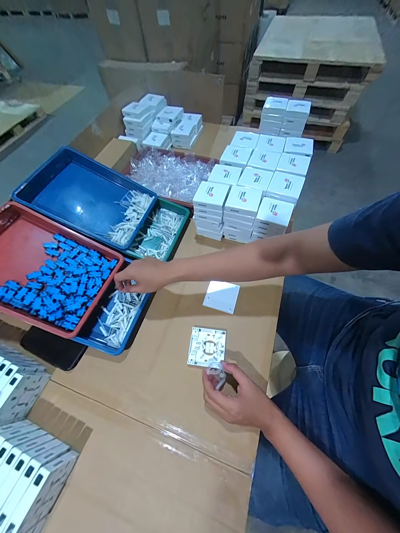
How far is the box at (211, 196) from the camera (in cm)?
53.9
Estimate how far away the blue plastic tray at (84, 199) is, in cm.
57.4
